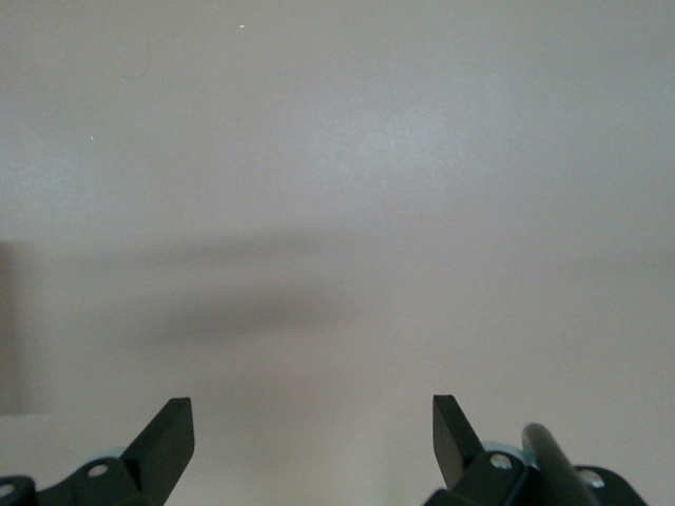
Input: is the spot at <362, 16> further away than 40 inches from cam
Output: no
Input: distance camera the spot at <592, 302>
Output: 22.9 inches
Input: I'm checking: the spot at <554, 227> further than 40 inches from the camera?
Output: no
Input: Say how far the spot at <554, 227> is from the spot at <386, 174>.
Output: 9.7 inches
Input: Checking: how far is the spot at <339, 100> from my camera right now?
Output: 20.9 inches
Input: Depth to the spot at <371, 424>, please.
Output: 23.9 inches
